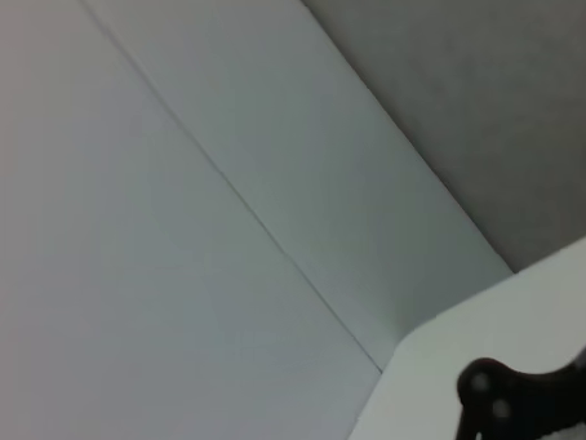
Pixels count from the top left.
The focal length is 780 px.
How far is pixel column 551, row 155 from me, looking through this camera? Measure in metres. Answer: 1.042 metres
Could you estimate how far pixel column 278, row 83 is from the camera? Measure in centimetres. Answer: 97.3 centimetres
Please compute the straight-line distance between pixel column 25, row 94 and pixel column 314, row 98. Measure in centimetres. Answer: 41.8 centimetres
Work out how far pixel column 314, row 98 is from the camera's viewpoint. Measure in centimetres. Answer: 101.2 centimetres
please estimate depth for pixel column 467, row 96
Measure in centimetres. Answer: 106.0 centimetres
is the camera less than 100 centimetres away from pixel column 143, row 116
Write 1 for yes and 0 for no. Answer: 1
